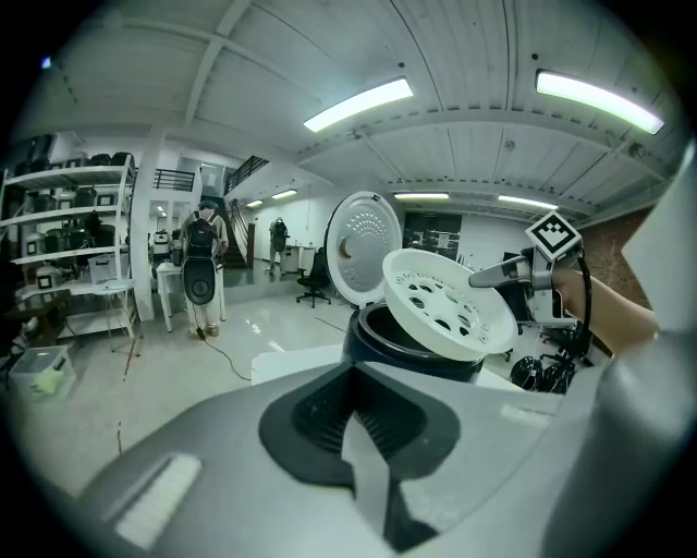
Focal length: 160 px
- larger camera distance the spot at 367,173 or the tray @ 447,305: The spot at 367,173
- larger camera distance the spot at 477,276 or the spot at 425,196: The spot at 425,196
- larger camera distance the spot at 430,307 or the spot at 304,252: The spot at 304,252
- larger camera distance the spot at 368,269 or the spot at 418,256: The spot at 368,269
